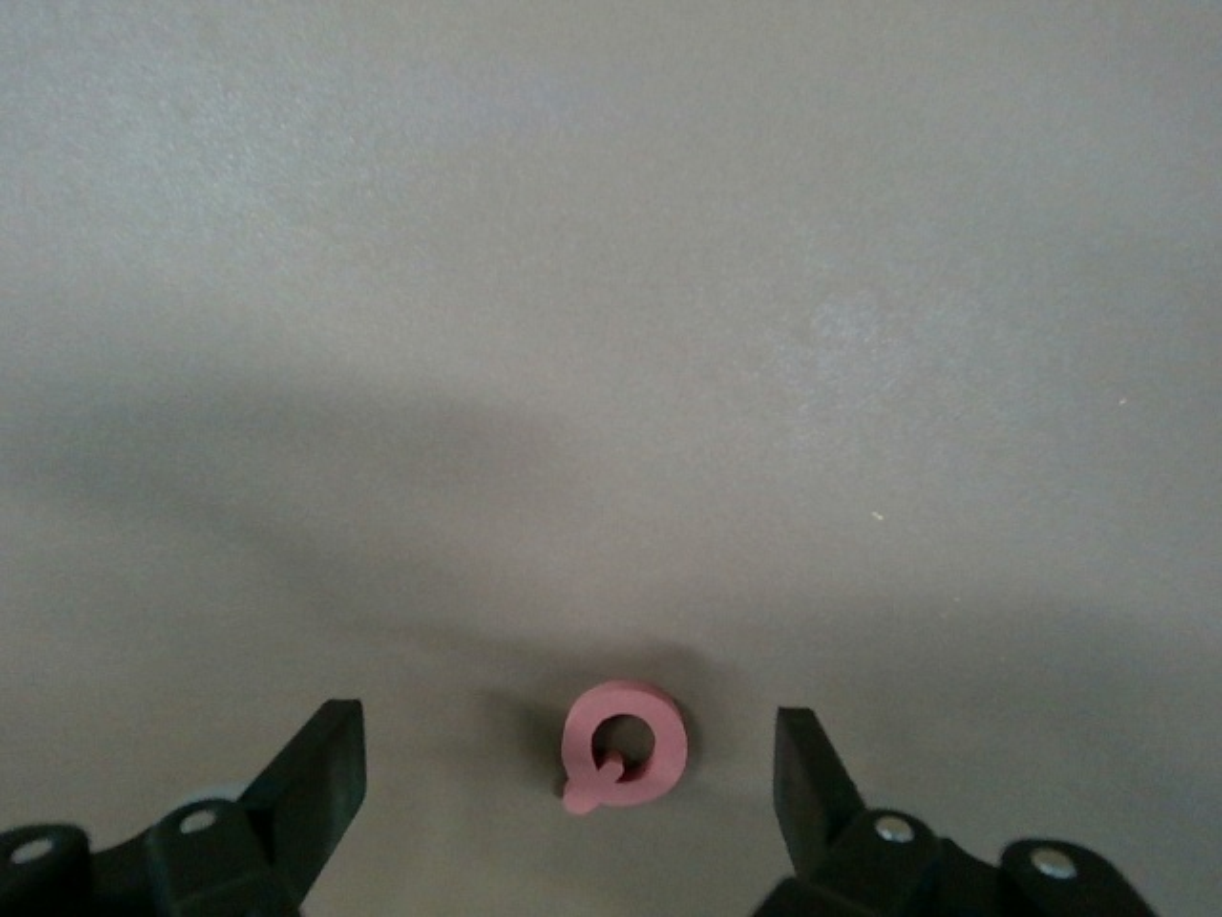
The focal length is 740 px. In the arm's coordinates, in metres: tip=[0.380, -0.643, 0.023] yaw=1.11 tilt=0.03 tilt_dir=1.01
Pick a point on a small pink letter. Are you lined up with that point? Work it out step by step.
Small pink letter: pixel (621, 744)
Where the gripper would land: (574, 702)
Gap right in the image ~ 0.012 m
Gap up in the image ~ -0.014 m
Image right, in the arm's axes = (cos(yaw), sin(yaw)) = (cos(1.11), sin(1.11)) = (0.445, 0.896)
Image up, in the arm's axes = (-sin(yaw), cos(yaw)) = (-0.896, 0.445)
Move = gap right * image right + gap up * image up = 0.012 * (0.445, 0.896) + (-0.014) * (-0.896, 0.445) = (0.018, 0.005) m
Goal = tip + move = (0.380, -0.643) + (0.018, 0.005) = (0.398, -0.638) m
Distance to move = sqrt(0.018**2 + 0.005**2) = 0.019 m
Lined up (within 0.02 m)? 0.019 < 0.02, so yes
